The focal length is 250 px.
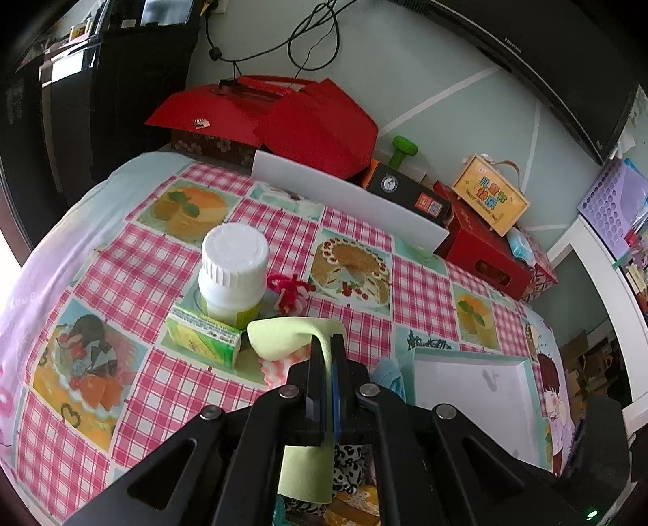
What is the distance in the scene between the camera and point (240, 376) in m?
0.200

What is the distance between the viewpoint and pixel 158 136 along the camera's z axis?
1.598 feet

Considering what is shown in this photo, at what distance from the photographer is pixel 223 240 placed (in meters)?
0.167

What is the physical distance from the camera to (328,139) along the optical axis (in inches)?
15.36

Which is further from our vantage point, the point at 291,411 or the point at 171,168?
the point at 171,168

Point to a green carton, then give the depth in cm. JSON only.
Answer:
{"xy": [203, 338], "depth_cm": 16.9}

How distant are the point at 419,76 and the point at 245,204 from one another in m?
0.568

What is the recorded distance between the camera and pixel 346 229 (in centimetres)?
38.1

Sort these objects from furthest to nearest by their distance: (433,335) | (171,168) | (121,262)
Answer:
(171,168)
(433,335)
(121,262)

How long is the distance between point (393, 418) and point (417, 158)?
0.729m

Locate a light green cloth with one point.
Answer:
(284, 332)

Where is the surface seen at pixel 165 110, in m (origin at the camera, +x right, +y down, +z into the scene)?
(-0.354, -0.352, 0.401)

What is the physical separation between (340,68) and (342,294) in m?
0.593

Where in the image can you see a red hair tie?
(290, 289)

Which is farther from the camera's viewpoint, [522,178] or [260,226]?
[522,178]

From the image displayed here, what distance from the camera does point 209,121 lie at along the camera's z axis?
0.417m

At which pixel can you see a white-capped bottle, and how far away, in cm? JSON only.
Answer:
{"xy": [235, 267], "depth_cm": 15.7}

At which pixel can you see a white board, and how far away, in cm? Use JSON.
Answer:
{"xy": [349, 198], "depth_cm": 44.0}

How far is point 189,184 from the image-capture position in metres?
0.331

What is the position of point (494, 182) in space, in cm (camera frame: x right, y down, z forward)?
(44.2, -21.7, 51.3)

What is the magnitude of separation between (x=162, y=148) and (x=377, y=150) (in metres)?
0.607

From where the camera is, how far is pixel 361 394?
7.4cm
